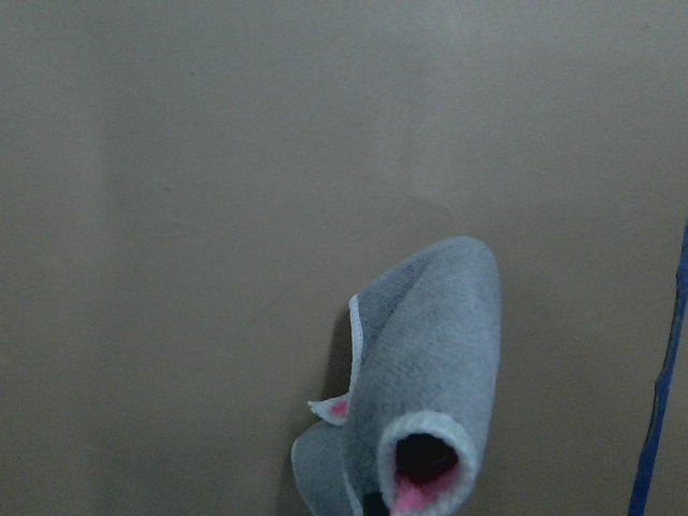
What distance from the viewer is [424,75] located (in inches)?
10.13

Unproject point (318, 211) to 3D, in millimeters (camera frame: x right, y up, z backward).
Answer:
(-14, 24, -267)

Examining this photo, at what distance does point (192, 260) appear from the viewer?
27.0 cm

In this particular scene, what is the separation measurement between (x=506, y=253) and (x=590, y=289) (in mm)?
53

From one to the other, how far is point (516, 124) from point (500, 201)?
1.62 inches

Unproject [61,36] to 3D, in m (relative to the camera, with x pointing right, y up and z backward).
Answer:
(-0.144, 0.112, -0.251)

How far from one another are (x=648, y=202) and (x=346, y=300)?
0.173 meters

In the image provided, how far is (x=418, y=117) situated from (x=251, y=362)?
0.162 metres

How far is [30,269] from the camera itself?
0.269 m

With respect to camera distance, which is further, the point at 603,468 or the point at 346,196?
the point at 603,468

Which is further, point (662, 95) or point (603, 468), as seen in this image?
point (603, 468)

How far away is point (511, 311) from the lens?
0.277 m

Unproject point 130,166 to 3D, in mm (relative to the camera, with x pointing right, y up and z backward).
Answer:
(-113, 47, -261)

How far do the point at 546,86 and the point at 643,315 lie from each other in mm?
139

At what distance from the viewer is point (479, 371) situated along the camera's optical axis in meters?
0.156

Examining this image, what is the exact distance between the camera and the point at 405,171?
0.265m

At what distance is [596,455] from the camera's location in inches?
11.57

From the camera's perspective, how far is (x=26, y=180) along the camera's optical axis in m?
0.262

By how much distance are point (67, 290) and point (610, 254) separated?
0.299 meters

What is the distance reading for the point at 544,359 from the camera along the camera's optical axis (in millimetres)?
283

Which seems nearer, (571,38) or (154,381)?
(571,38)
